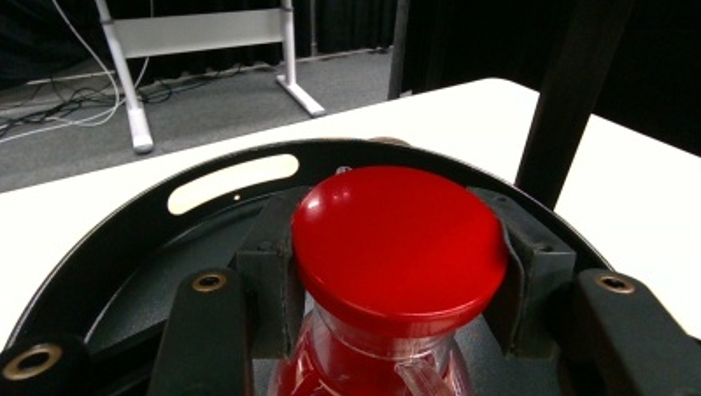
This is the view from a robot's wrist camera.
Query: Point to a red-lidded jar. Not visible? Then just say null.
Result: 395,253
